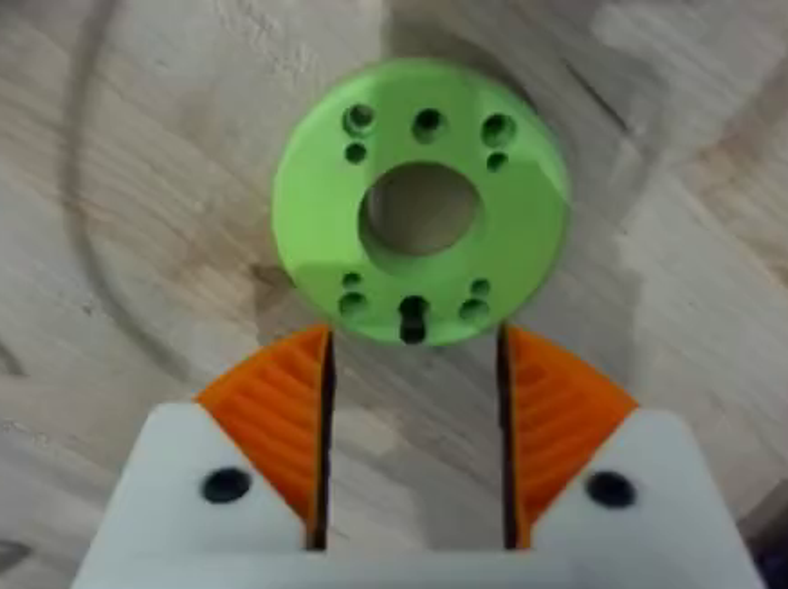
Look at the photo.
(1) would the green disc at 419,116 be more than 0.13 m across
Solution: no
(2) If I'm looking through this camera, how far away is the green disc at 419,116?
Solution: 18.6 cm
